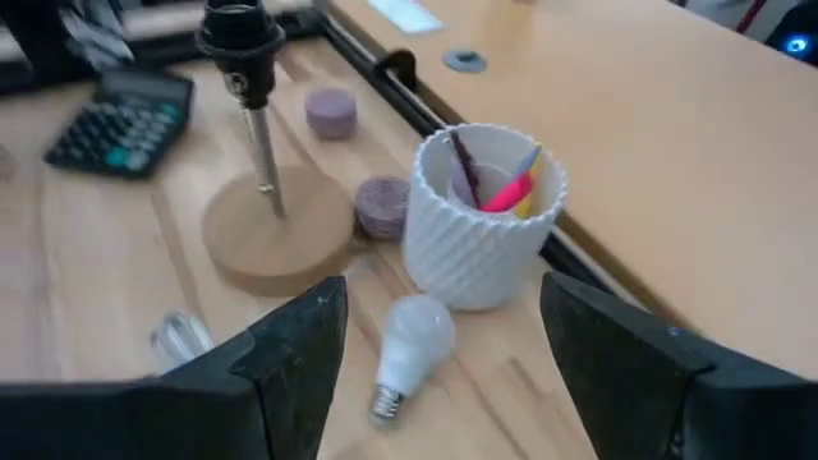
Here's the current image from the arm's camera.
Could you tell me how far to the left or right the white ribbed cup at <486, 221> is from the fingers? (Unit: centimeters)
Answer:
Right 4 centimeters
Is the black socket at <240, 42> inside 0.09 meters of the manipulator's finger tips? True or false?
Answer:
False
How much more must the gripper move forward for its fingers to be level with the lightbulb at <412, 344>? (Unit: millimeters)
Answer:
162 millimeters
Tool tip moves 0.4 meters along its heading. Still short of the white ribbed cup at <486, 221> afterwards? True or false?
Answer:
False
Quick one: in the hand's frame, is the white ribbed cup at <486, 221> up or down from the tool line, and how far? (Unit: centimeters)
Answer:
Down 4 centimeters
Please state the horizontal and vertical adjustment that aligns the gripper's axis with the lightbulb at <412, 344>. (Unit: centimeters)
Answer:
Left 1 centimeter / down 14 centimeters
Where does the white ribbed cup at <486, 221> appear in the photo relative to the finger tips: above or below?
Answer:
Above
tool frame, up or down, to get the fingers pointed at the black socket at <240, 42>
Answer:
Up
